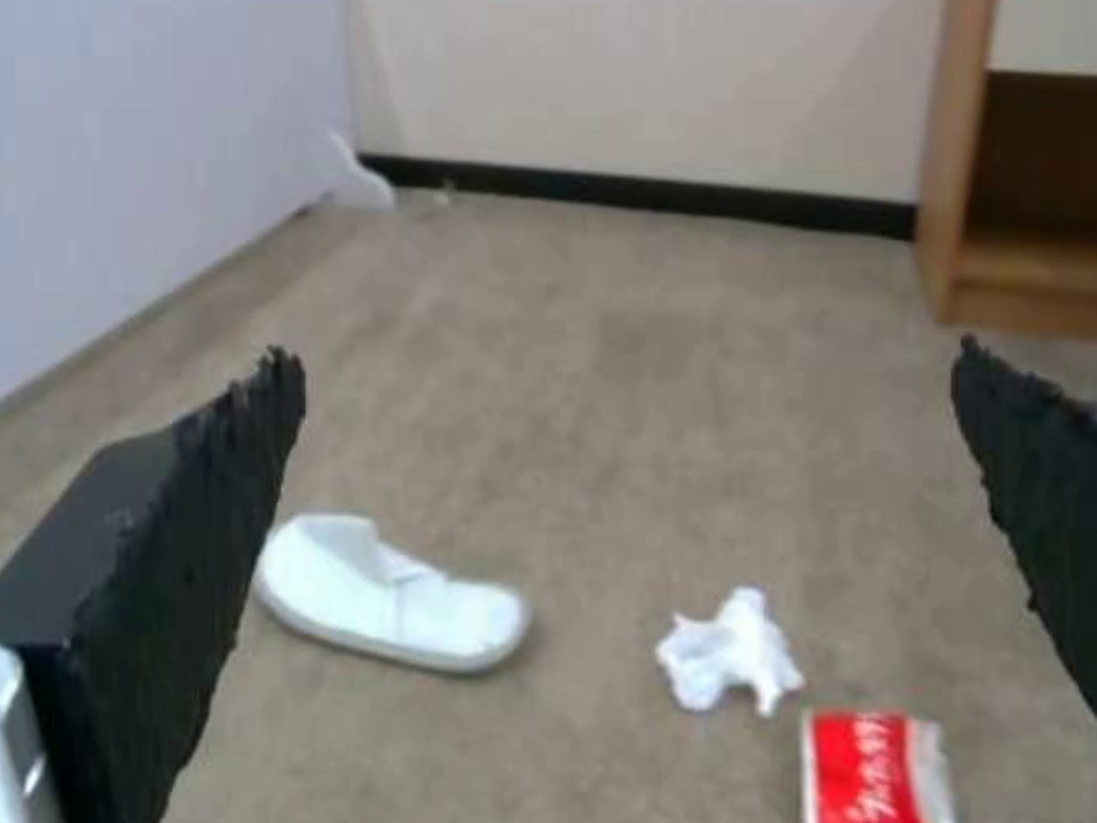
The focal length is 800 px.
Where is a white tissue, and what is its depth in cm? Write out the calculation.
Position in the image: (726, 651)
Opposite edges: (671, 689), (785, 637)
Apparent size = sqrt((785 - 671)^2 + (689 - 637)^2) = 125 px
Actual size ≈ 9.9 cm
Depth = focal length * actual size / apparent size = 800 * 9.9 / 125 = 63.4 cm
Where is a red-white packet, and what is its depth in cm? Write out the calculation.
Position in the image: (884, 802)
Opposite edges: (802, 809), (953, 803)
Apparent size = sqrt((953 - 802)^2 + (809 - 803)^2) = 151 px
Actual size ≈ 9.2 cm
Depth = focal length * actual size / apparent size = 800 * 9.2 / 151 = 48.7 cm
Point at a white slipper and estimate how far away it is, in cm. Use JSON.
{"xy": [391, 598], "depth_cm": 67.7}
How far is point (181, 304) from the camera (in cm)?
119.6
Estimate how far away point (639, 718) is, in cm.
60.7
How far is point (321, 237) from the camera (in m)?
1.420
